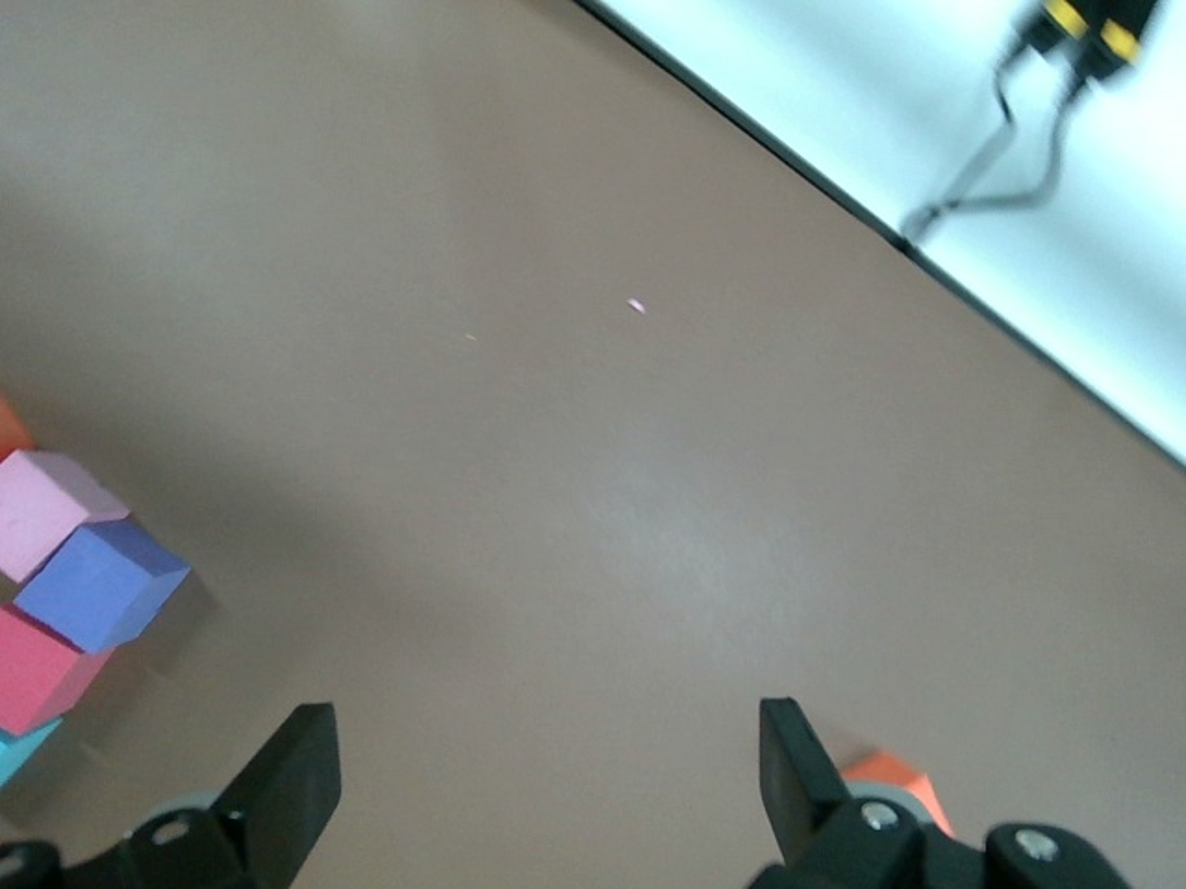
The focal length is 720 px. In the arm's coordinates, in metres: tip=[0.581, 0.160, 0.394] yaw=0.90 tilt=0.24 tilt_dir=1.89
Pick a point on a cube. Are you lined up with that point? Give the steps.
Cube: at (104, 584)
Spot straight below the gripper: (511, 566)
Error right in the image ≈ -0.264 m
Error up in the image ≈ -0.002 m
Image right, in the arm's axes = (cos(yaw), sin(yaw)) = (cos(0.90), sin(0.90)) = (0.622, 0.783)
Image up, in the arm's axes = (-sin(yaw), cos(yaw)) = (-0.783, 0.622)
Move = error right × image right + error up × image up = -0.264 × (0.622, 0.783) + (-0.002) × (-0.783, 0.622) = (-0.163, -0.208) m
Target = tip + move = (0.581, 0.160) + (-0.163, -0.208) = (0.418, -0.048) m
Distance to move = √((-0.163)² + (-0.208)²) = 0.264 m
Lined up (within 0.02 m)? 0.264 ≥ 0.02, so no
